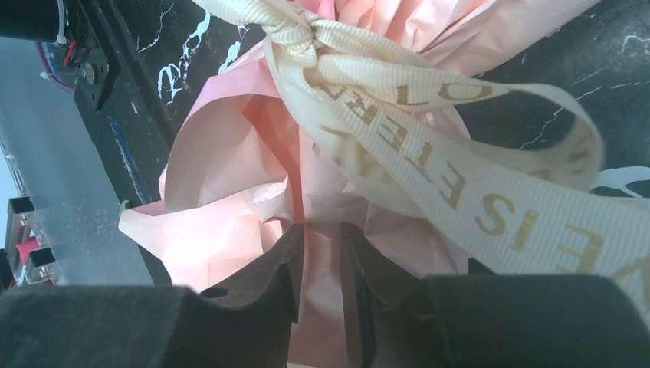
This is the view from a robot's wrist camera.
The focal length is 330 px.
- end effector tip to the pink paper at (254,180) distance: 4cm.
